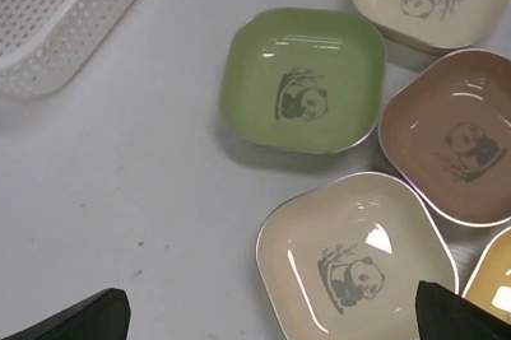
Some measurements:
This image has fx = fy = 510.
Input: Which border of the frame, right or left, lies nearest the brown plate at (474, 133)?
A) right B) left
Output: A)
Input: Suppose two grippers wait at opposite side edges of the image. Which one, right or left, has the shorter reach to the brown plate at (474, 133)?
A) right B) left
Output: A)
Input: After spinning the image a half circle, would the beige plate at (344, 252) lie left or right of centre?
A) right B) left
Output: B)
